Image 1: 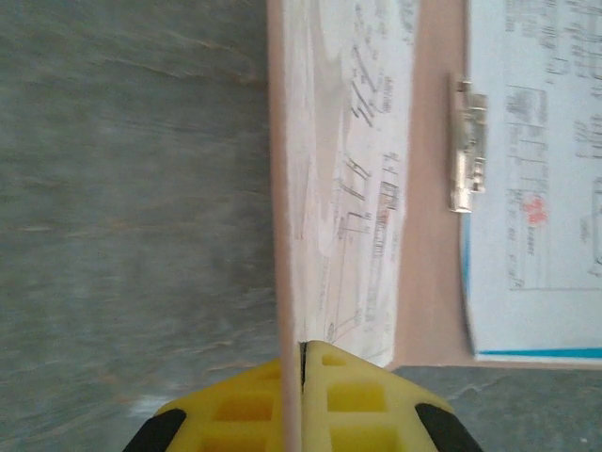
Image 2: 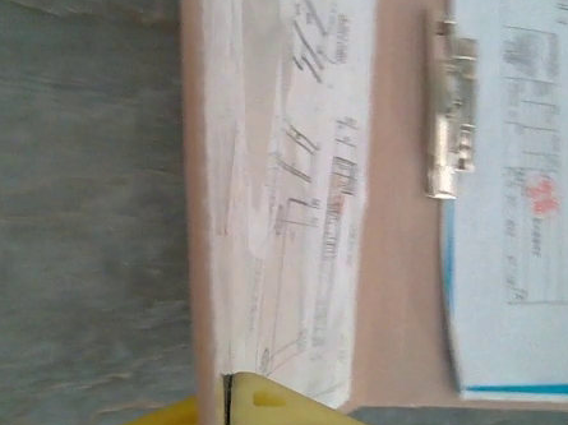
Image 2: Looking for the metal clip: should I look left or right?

right

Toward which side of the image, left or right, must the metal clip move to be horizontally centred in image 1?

left

